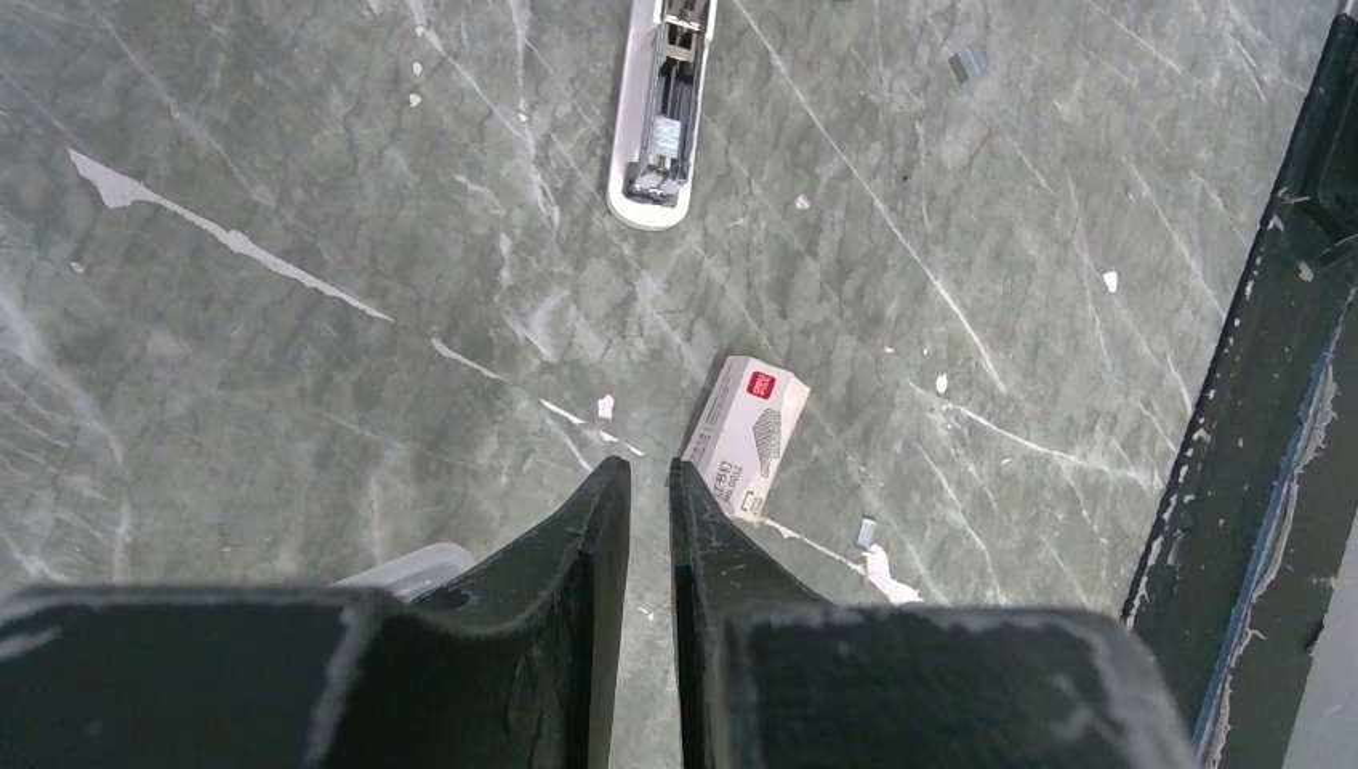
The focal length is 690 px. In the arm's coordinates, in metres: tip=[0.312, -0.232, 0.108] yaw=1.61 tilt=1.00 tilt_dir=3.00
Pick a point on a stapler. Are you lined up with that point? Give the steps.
Stapler: pixel (671, 31)
Spot straight below the gripper: (583, 460)
Gap right in the picture ≈ 0.022 m
Gap up in the picture ≈ 0.145 m
Picture right, in the arm's axes = (cos(yaw), sin(yaw)) = (cos(1.61), sin(1.61)) = (-0.039, 0.999)
Picture up, in the arm's axes = (-sin(yaw), cos(yaw)) = (-0.999, -0.039)
Move = gap right × picture right + gap up × picture up = 0.022 × (-0.039, 0.999) + 0.145 × (-0.999, -0.039) = (-0.146, 0.016) m
Goal = tip + move = (0.312, -0.232) + (-0.146, 0.016) = (0.166, -0.216) m
Distance to move = √((-0.146)² + 0.016²) = 0.147 m
Lined up (within 0.02 m)? 0.147 ≥ 0.02, so no
